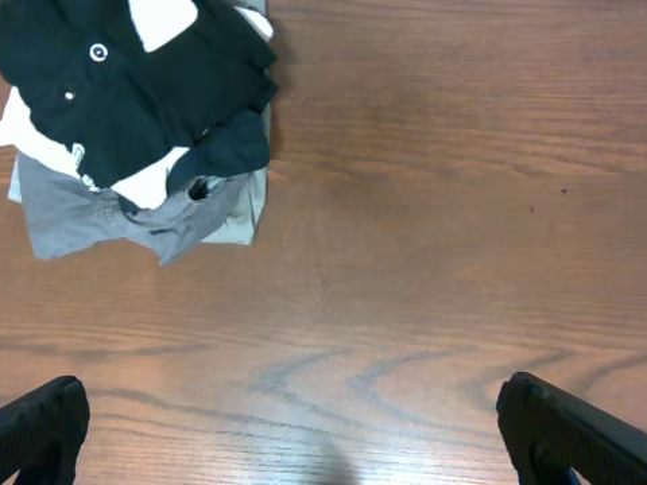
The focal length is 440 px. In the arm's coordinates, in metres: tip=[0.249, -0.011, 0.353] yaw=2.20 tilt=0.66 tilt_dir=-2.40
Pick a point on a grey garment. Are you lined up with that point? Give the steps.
Grey garment: at (77, 217)
Where the gripper would land if lowered vertically: (323, 345)
Error right in the image ≈ -0.242 m
Error up in the image ≈ 0.122 m
Image right, in the arm's axes = (cos(yaw), sin(yaw)) = (cos(2.20), sin(2.20)) = (-0.589, 0.808)
Image up, in the arm's axes = (-sin(yaw), cos(yaw)) = (-0.808, -0.589)
Move = error right * image right + error up * image up = -0.242 * (-0.589, 0.808) + 0.122 * (-0.808, -0.589) = (0.044, -0.267) m
Target = tip + move = (0.249, -0.011) + (0.044, -0.267) = (0.293, -0.278) m
Distance to move = sqrt(0.044^2 + (-0.267)^2) = 0.271 m
Lined up (within 0.02 m)? 0.271 >= 0.02, so no
